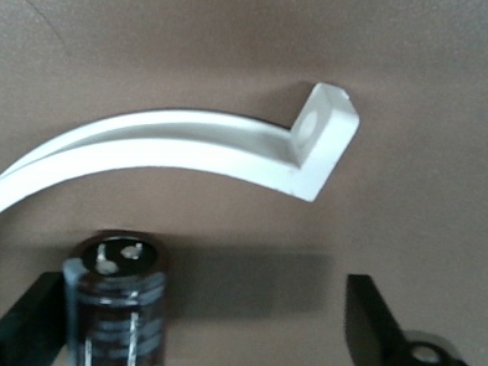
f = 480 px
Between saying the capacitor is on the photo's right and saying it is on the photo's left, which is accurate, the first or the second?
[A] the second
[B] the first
[A]
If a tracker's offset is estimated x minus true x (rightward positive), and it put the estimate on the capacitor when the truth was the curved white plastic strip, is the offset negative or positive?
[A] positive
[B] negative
[B]
